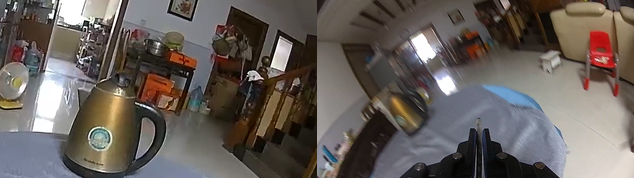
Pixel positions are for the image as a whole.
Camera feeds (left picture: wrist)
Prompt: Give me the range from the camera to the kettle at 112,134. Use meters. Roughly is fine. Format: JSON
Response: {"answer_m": 0.62}

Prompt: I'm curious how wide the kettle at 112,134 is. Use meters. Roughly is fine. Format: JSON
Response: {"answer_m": 0.21}

